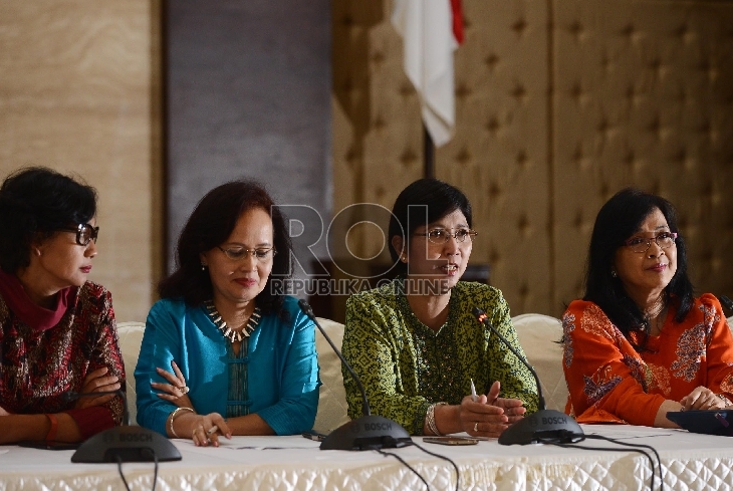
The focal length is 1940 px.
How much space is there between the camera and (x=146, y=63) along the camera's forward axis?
8062mm

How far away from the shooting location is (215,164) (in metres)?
7.99

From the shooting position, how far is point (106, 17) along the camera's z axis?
7.96 meters

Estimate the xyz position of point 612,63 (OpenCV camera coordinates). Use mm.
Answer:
(1240, -918, 9826)

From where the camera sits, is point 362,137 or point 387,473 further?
point 362,137

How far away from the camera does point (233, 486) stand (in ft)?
9.81

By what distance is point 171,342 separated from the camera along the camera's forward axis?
4432mm

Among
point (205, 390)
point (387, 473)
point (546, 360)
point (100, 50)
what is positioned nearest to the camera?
point (387, 473)

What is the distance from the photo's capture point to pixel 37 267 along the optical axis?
4174mm

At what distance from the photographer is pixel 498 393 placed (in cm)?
430

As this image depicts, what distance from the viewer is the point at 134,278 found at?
805 centimetres

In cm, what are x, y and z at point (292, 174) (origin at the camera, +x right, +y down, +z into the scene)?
(-31, -30, 814)

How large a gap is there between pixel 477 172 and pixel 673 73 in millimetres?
1214

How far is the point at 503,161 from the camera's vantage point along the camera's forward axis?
31.5ft

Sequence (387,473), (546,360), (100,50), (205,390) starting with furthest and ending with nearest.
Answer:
(100,50) > (546,360) > (205,390) > (387,473)

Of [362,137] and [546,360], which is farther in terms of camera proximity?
[362,137]

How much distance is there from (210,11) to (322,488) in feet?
16.9

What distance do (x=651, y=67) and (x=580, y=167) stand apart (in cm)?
64

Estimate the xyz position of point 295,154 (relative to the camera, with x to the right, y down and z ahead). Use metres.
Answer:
(-0.30, -0.38, 8.16)

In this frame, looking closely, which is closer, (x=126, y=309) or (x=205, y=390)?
(x=205, y=390)

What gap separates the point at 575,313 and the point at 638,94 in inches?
201

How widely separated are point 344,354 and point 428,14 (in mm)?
3708

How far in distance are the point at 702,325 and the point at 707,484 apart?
172 cm
